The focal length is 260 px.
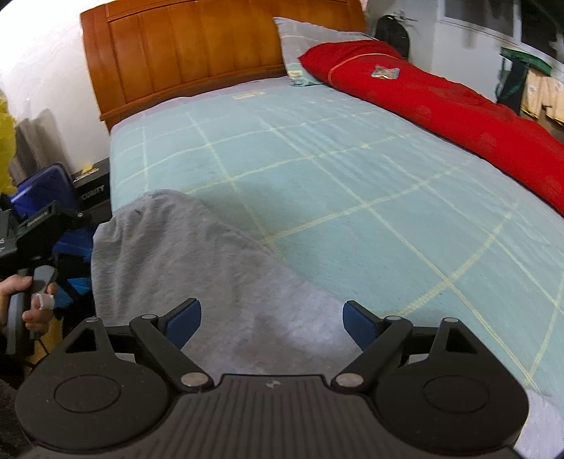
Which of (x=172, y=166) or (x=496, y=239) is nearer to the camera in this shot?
(x=496, y=239)

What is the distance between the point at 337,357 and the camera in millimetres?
196

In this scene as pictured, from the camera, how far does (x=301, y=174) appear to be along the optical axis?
41.0cm

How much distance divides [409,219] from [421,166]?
18.4 centimetres

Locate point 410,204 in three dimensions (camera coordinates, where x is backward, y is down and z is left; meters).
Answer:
(-0.349, -0.058, -0.195)

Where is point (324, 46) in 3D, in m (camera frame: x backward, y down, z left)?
(-0.893, -0.856, -0.202)

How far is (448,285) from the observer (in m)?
0.248

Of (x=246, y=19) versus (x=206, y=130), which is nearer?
(x=206, y=130)

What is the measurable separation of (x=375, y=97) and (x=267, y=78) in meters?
0.590

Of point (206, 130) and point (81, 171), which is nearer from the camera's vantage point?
point (206, 130)

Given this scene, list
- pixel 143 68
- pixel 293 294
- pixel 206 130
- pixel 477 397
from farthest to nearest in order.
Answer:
1. pixel 143 68
2. pixel 206 130
3. pixel 293 294
4. pixel 477 397

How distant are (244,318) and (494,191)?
0.506 m

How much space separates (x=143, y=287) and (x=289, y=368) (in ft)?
0.582

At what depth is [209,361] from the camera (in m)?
0.203

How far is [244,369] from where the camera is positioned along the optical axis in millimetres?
197

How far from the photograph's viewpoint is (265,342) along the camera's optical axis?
21.3 cm

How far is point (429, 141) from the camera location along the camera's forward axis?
53.0cm

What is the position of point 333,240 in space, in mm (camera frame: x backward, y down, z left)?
(-305, -4, -65)

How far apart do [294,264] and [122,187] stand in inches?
15.13

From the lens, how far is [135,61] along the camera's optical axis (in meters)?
0.763

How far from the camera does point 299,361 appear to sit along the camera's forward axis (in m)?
0.198

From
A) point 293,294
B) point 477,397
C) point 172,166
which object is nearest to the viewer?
point 477,397

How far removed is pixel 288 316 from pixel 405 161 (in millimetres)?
390
